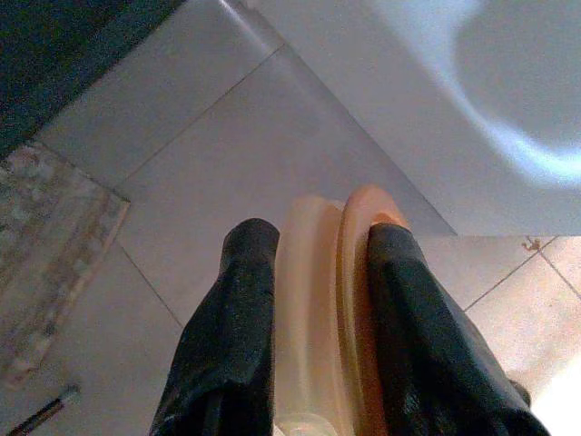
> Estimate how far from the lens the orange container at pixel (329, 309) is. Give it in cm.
I'd estimate 7.5 centimetres.
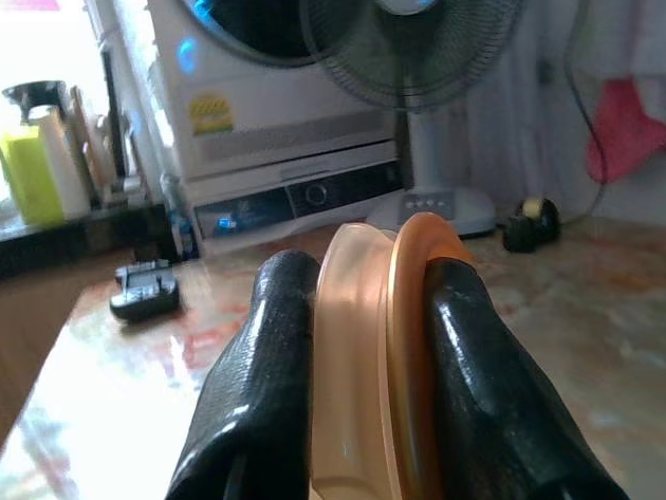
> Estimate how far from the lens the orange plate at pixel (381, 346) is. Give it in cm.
I'd estimate 7.8 centimetres.
